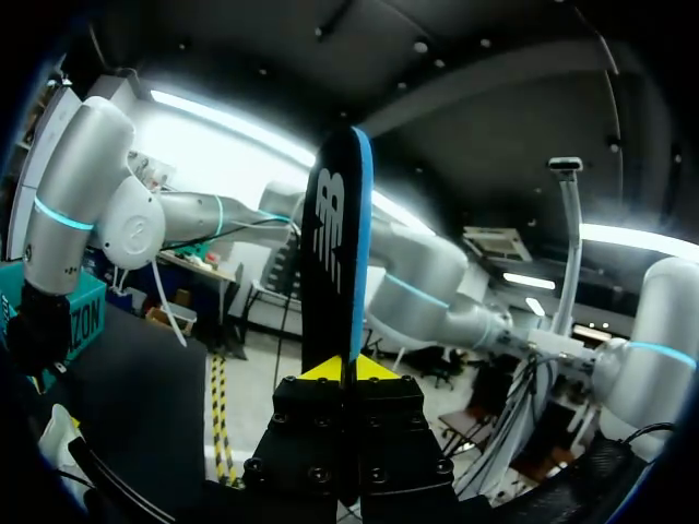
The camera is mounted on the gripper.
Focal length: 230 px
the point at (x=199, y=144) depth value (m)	2.30
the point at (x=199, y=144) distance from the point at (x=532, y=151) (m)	4.27
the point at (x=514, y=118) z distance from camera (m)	1.62
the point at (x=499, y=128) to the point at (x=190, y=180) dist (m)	3.86
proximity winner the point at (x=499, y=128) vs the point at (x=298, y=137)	point at (x=499, y=128)
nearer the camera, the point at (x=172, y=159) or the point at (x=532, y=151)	point at (x=532, y=151)
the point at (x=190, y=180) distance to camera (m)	2.33
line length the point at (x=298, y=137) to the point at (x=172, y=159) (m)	1.81
